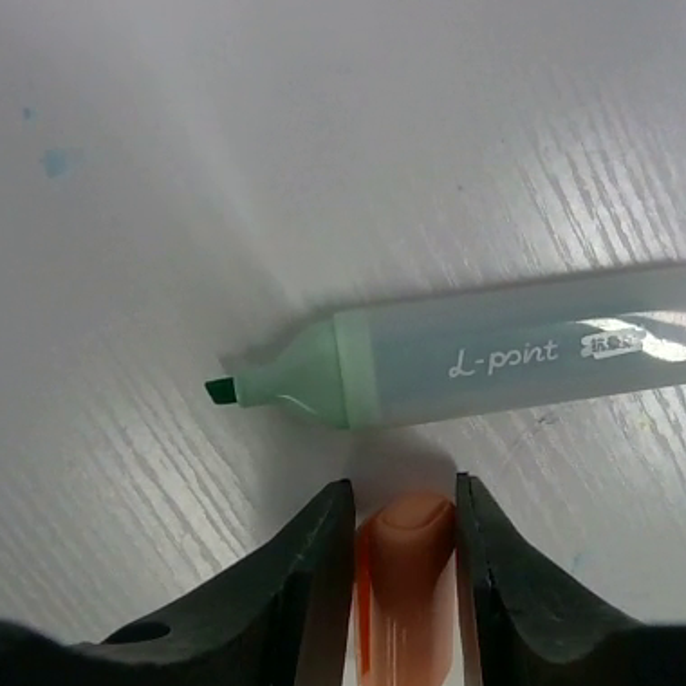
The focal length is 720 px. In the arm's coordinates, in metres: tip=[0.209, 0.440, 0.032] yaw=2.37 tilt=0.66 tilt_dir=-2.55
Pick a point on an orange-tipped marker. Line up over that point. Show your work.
Orange-tipped marker: pixel (403, 547)
Spot straight below the gripper: (404, 493)
Gap right in the image ≈ -0.001 m
Gap up in the image ≈ -0.004 m
Image right, in the arm's axes = (cos(yaw), sin(yaw)) = (cos(2.37), sin(2.37)) = (-0.717, 0.697)
Image up, in the arm's axes = (-sin(yaw), cos(yaw)) = (-0.697, -0.717)
Move = gap right × image right + gap up × image up = -0.001 × (-0.717, 0.697) + (-0.004) × (-0.697, -0.717) = (0.004, 0.002) m
Target = tip + move = (0.209, 0.440) + (0.004, 0.002) = (0.213, 0.442) m
Length of the move = √(0.004² + 0.002²) = 0.004 m
Lined up before moving (within 0.02 m)? 0.004 < 0.02, so yes
